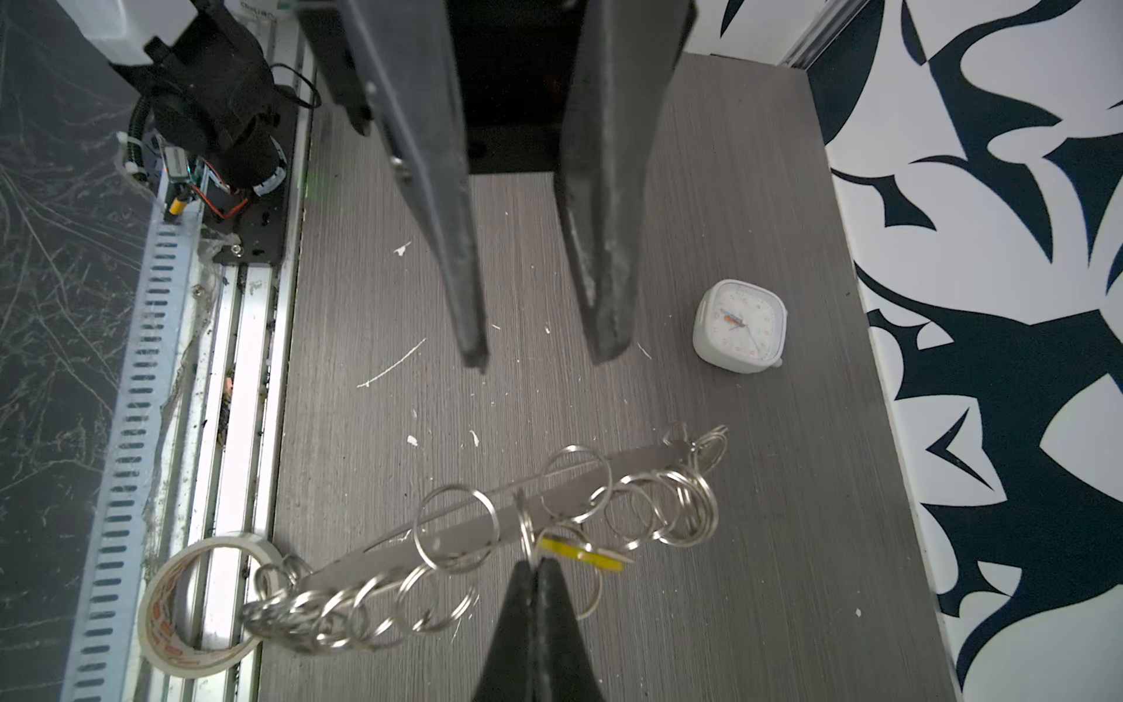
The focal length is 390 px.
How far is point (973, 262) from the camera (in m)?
0.456
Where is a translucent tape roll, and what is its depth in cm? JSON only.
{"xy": [169, 654], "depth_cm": 29.3}
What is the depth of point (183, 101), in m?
0.297
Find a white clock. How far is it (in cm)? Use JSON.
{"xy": [743, 315], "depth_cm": 45.4}
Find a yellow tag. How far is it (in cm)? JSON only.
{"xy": [575, 551], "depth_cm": 10.8}
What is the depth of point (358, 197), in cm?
43.3
